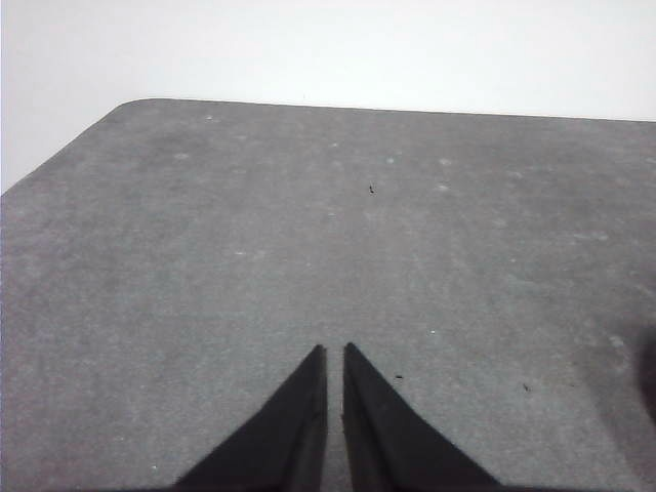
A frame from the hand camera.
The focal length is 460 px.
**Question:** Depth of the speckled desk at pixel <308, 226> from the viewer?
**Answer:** Approx. 0.411 m.

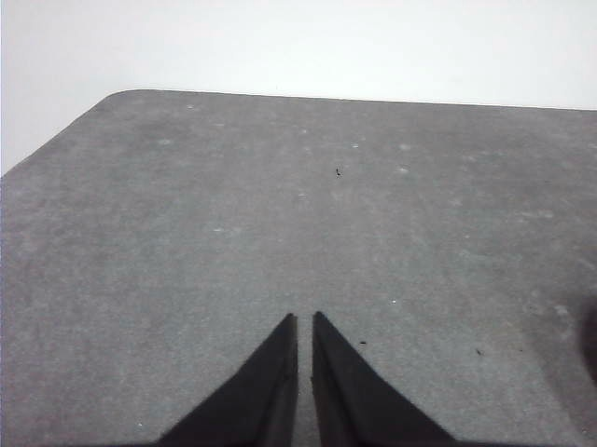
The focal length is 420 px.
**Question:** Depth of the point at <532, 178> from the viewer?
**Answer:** Approx. 0.488 m.

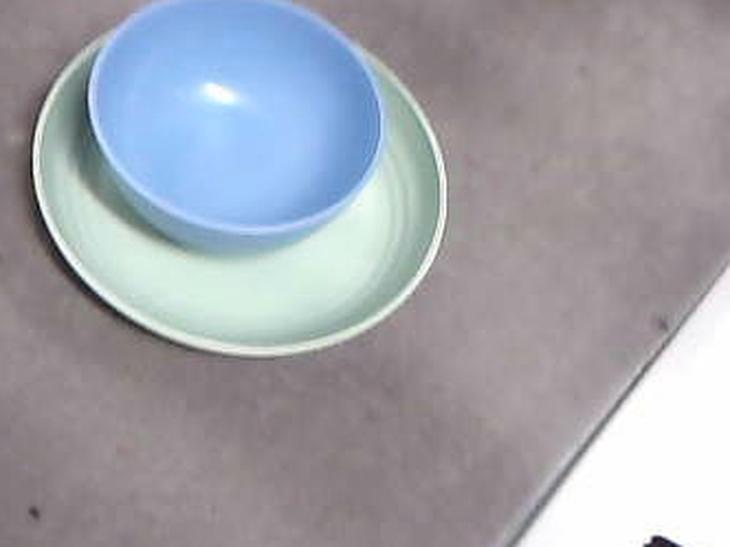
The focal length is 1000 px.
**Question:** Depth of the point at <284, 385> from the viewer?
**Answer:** Approx. 0.456 m.

